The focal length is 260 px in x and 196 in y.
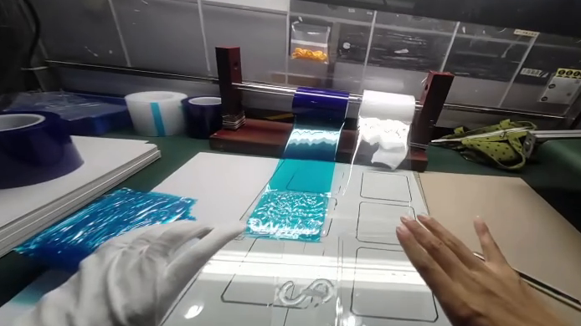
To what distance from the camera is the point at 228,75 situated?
0.645 m

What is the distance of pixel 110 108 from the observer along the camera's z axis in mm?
836

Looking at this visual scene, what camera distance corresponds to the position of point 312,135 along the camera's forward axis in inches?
26.04

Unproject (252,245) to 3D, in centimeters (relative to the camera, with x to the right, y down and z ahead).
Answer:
(-5.1, 16.8, 49.3)

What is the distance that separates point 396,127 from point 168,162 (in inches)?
21.62

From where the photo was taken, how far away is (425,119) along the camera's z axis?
0.582 meters

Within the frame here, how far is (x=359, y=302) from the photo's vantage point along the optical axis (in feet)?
1.282

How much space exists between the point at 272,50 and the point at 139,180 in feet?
3.203

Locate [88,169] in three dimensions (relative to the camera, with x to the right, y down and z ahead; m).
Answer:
(-0.380, 0.003, 0.666)

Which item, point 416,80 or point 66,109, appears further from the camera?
point 66,109

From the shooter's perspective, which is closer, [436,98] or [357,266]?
[357,266]

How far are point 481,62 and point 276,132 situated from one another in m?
0.631

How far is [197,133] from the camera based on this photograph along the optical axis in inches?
32.13

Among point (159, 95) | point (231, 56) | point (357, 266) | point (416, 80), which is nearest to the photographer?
point (357, 266)

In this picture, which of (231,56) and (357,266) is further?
(231,56)

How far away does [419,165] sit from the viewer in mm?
647

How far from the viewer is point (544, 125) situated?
0.691 m

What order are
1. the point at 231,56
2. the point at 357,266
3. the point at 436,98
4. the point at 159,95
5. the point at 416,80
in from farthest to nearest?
the point at 159,95
the point at 416,80
the point at 231,56
the point at 436,98
the point at 357,266

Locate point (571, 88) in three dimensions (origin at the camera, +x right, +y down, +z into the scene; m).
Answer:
(0.819, -0.274, 0.535)

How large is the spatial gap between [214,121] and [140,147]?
6.72 inches

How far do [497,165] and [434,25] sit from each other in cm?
55.5

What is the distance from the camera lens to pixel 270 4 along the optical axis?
23.66 inches

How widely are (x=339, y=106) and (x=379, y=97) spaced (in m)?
0.103
